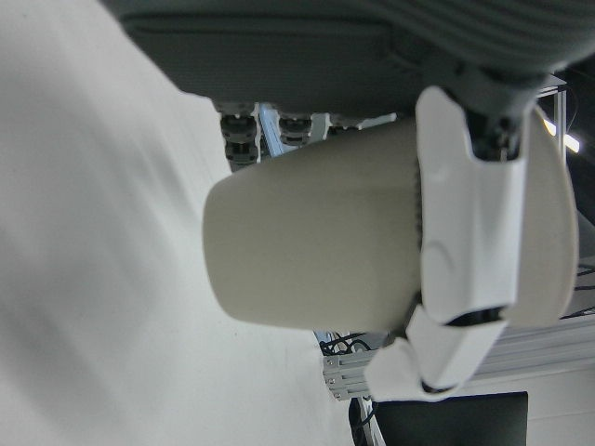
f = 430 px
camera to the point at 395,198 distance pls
103 millimeters

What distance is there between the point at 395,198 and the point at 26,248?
150 millimeters

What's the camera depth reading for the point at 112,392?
200 millimeters

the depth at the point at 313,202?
110 millimeters

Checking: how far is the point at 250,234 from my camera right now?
118 millimeters

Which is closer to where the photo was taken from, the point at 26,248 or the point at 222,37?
the point at 222,37

